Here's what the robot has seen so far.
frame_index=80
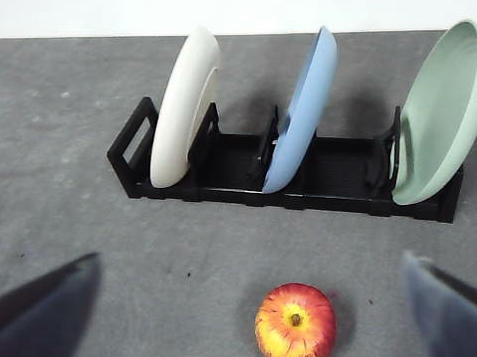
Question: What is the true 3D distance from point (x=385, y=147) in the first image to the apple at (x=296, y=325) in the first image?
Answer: 26.8cm

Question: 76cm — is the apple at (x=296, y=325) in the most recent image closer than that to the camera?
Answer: yes

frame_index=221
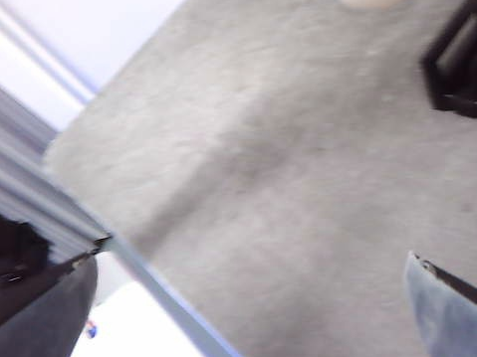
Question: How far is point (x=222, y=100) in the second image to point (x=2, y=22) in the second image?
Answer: 94.6cm

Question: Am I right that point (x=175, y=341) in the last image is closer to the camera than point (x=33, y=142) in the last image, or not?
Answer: yes

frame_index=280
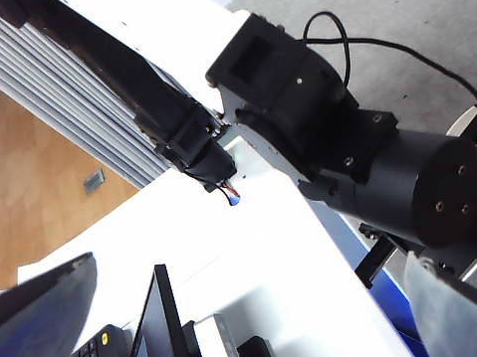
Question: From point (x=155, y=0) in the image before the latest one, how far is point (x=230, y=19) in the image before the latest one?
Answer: 77.5cm

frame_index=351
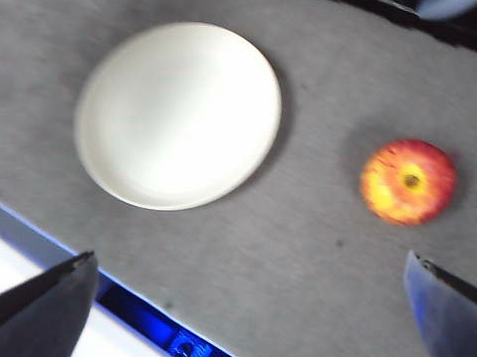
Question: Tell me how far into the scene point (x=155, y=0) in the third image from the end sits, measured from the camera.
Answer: 151.7cm

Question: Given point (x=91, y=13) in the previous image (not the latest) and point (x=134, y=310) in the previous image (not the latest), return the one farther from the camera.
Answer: point (x=134, y=310) in the previous image (not the latest)

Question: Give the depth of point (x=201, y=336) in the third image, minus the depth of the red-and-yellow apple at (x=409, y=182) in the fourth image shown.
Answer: 5.3cm

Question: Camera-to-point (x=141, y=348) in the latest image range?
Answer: 40.5cm

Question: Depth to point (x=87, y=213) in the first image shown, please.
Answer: 59.4cm

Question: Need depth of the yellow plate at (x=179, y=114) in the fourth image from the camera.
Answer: 46.6cm

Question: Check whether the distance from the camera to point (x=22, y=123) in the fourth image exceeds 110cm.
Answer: no

